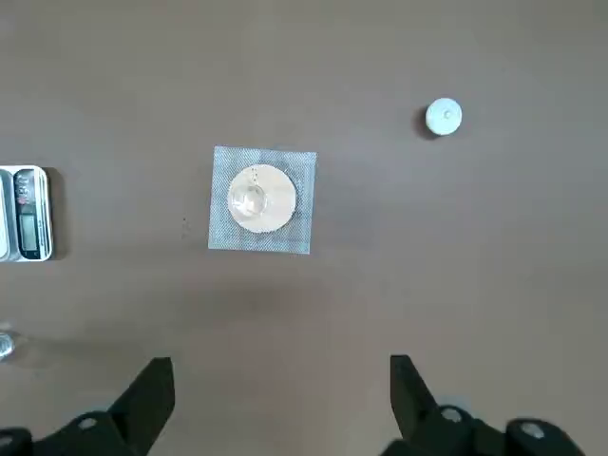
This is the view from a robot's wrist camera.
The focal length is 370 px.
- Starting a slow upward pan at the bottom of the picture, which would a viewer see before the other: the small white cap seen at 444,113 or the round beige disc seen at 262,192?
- the round beige disc
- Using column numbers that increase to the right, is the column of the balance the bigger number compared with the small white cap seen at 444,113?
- no
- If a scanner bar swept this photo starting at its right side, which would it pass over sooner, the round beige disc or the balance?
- the round beige disc
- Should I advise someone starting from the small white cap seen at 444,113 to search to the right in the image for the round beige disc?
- no
